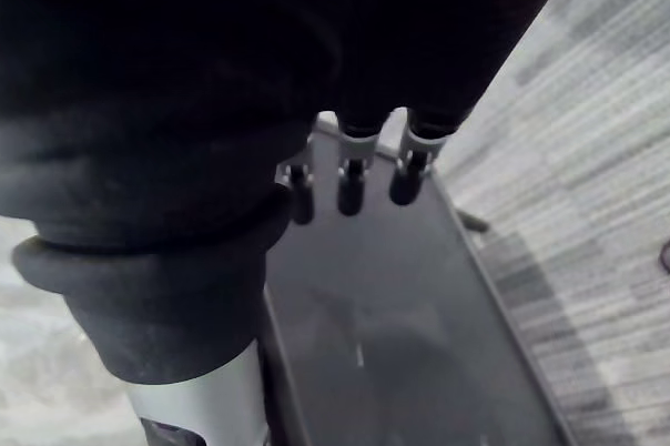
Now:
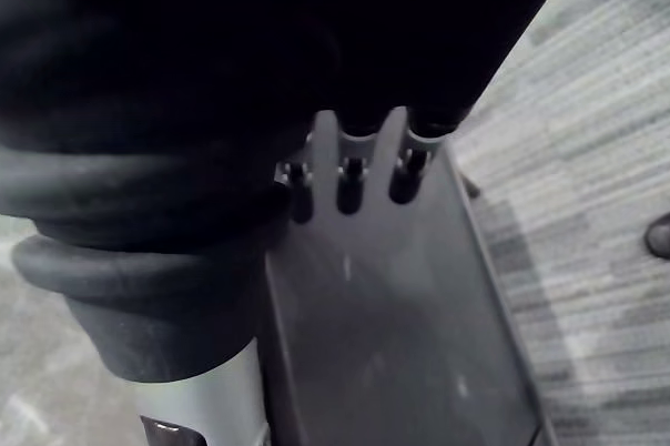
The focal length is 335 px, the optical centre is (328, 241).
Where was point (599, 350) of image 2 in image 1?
[634, 375]
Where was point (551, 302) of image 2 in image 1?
[577, 329]
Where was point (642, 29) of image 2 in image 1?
[624, 60]
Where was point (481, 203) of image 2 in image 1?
[491, 236]
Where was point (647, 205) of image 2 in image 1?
[657, 227]
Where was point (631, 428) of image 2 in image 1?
out of view
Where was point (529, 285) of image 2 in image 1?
[552, 314]
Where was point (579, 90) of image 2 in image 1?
[571, 122]
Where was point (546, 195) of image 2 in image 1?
[555, 224]
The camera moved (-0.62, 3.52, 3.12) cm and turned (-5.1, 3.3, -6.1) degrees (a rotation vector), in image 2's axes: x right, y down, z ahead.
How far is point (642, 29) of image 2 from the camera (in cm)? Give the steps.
Same point in image 1: (624, 60)
Lens distortion: too large to triangulate
Depth ≈ 48.2 cm
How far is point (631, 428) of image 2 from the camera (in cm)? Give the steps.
Same point in image 1: out of view, so can't triangulate
Depth ≈ 48.3 cm
